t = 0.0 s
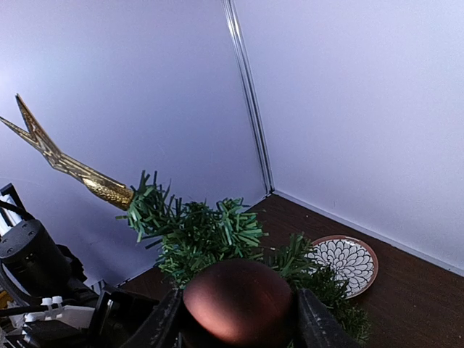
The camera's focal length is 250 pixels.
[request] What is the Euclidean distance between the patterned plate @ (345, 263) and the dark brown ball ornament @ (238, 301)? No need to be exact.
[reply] distance from the patterned plate @ (345, 263) to the dark brown ball ornament @ (238, 301) is roughly 59 cm
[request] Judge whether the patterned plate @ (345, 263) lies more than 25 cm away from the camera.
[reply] Yes.
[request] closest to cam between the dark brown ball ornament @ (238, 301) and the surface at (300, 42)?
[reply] Out of the dark brown ball ornament @ (238, 301) and the surface at (300, 42), closest to the camera is the dark brown ball ornament @ (238, 301).
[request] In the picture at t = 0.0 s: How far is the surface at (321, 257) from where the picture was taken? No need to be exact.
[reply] The surface at (321, 257) sits 60 cm from the camera.
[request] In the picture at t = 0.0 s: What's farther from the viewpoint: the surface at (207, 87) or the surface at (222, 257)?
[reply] Comparing the surface at (207, 87) with the surface at (222, 257), the object at greater depth is the surface at (207, 87).
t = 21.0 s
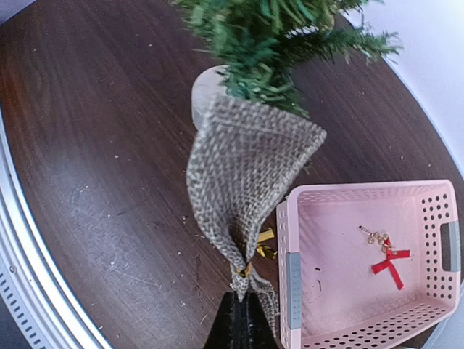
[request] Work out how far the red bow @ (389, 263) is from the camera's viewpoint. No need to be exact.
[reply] The depth at the red bow @ (389, 263) is 32 cm.
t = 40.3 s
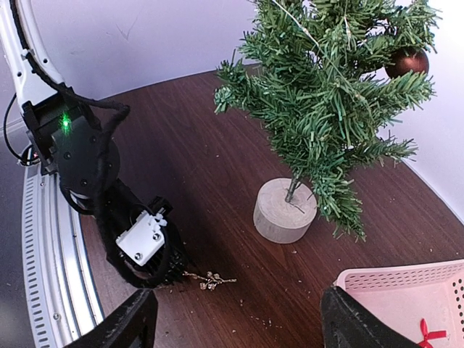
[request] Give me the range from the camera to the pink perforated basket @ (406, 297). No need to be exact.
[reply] The z-distance from the camera to the pink perforated basket @ (406, 297) is 30 cm.
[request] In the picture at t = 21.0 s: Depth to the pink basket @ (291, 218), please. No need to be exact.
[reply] The estimated depth of the pink basket @ (291, 218) from the camera is 23 cm.
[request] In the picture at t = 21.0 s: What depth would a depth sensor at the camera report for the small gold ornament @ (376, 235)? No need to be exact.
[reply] In camera coordinates, the small gold ornament @ (376, 235) has a depth of 32 cm.
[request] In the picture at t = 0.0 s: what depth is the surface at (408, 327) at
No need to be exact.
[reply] Measured from the camera, the surface at (408, 327) is 35 cm away.
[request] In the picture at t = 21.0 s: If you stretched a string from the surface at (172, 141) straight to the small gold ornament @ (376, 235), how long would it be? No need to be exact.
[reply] The Euclidean distance from the surface at (172, 141) to the small gold ornament @ (376, 235) measures 33 cm.
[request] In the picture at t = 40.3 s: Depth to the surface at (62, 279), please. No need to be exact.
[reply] The surface at (62, 279) sits 29 cm from the camera.
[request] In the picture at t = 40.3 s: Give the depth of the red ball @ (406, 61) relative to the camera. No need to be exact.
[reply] From where the picture was taken, the red ball @ (406, 61) is about 16 cm away.
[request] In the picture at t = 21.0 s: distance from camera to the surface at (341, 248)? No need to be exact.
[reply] The surface at (341, 248) has a depth from the camera of 31 cm.
